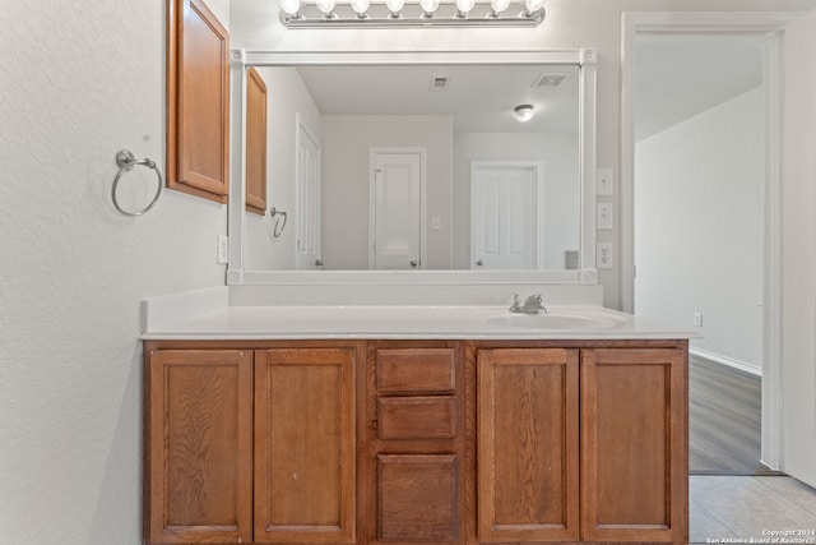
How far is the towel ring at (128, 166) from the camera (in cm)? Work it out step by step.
Opposite edges: (129, 150), (129, 217)
True size ≈ 17.9 cm
Size in pixels = 217 - 150 = 67 px
Focal length ≈ 450 px
Depth = focal length × true size / size in pixels = 450 × 17.9 / 67 = 120.2 cm
